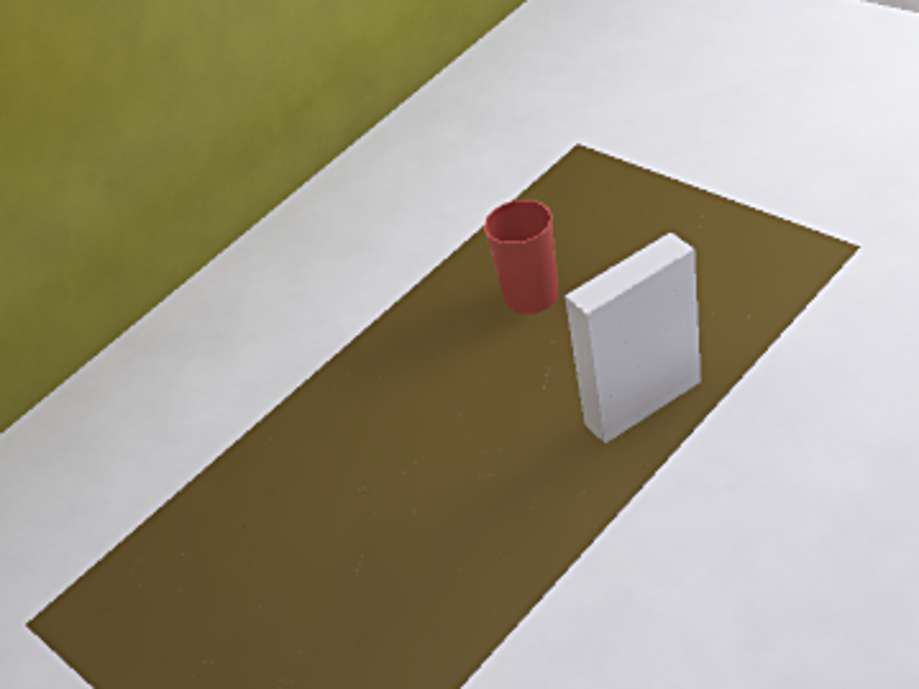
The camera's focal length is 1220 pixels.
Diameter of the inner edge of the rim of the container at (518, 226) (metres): 0.05
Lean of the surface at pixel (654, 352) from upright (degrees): 0
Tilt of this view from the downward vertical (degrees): 46
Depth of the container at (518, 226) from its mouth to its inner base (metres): 0.07
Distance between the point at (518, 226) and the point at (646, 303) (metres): 0.20
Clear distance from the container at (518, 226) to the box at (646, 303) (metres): 0.12
